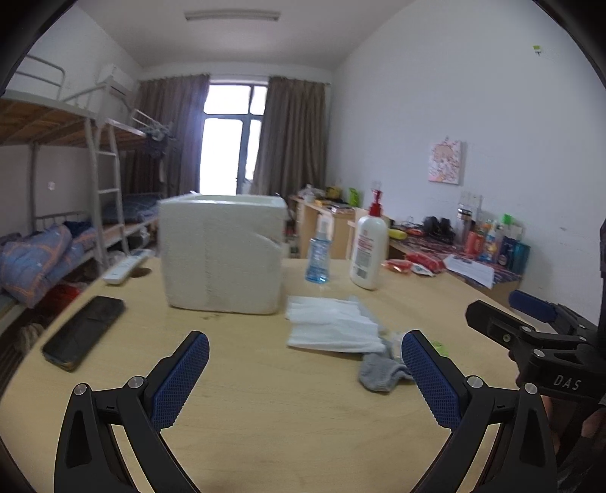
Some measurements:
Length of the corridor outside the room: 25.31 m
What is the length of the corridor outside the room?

25.31 m

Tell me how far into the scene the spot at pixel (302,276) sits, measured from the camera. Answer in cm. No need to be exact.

50

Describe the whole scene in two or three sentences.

A gripper with two dark jaws reaches over a light wooden table in a room that looks like a dormitory. On the table are a white foam box, a phone, bottles and some cloth items. Behind it are bunk beds on the left, a cluttered desk on the right and a bright window with brown curtains.

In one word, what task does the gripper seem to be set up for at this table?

Tidying

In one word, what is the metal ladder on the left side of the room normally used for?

Climbing

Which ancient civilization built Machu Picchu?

The Inca

